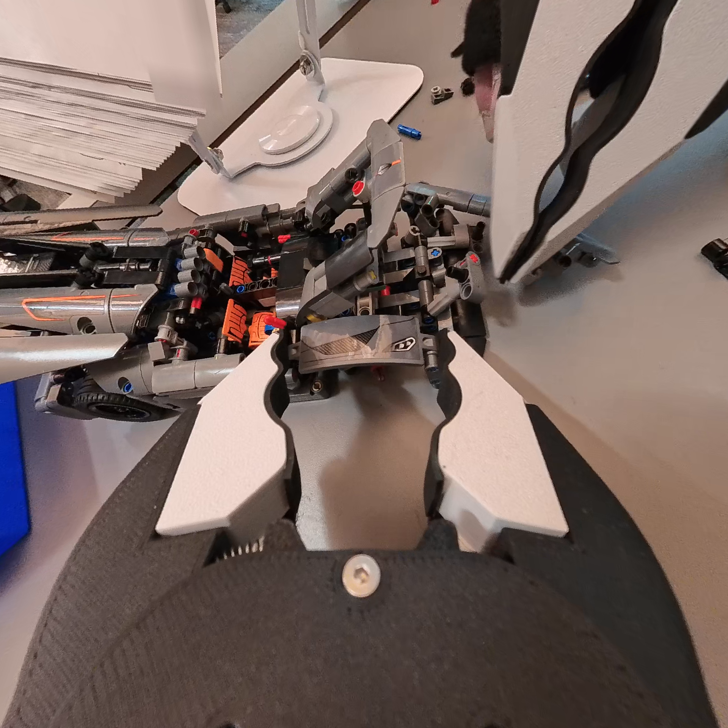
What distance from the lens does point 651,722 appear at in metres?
0.036

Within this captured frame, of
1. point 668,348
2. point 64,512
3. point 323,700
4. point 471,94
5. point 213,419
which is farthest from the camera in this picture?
point 471,94

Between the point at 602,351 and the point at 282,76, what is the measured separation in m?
0.442

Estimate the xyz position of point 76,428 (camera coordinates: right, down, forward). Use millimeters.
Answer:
(-212, 48, 225)

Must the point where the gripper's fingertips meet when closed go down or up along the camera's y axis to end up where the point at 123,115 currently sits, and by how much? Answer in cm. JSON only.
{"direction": "up", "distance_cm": 8.8}

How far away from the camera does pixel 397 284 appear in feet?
0.538

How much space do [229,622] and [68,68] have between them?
19.0 centimetres

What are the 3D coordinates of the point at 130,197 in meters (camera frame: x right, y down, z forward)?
(-0.261, -0.186, 0.341)

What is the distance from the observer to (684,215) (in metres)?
0.161

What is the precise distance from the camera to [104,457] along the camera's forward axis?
0.207m

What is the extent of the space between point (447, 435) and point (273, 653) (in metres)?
0.055

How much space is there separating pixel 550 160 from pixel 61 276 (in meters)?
0.218

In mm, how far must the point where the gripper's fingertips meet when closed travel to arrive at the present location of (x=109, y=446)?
198

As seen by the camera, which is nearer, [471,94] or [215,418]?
[215,418]

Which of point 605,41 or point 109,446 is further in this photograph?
point 109,446

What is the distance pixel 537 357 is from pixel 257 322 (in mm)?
157

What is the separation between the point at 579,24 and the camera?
0.086m

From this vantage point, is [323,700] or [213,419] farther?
[213,419]

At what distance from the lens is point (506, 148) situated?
0.107 metres

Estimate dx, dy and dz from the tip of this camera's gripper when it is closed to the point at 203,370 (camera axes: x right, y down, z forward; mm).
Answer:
(-79, 19, -1)

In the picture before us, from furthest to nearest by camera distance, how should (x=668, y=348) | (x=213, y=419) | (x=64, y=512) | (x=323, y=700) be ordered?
(x=64, y=512) → (x=668, y=348) → (x=213, y=419) → (x=323, y=700)

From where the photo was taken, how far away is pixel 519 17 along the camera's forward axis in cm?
8.9

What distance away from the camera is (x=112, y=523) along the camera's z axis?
2.37 inches

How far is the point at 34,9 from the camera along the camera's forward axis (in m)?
0.109

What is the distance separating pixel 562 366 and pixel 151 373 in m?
0.208

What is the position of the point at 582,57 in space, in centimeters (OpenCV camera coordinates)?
(6.4, -9.0, 9.0)

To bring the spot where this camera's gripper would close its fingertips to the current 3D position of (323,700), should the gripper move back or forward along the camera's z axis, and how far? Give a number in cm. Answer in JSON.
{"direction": "back", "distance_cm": 11.4}
